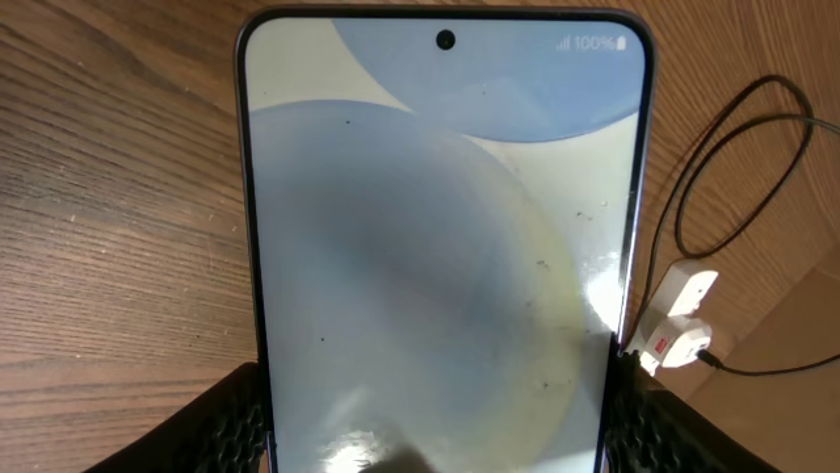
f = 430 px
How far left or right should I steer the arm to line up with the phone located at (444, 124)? right 5 mm
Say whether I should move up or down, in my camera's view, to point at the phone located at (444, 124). up
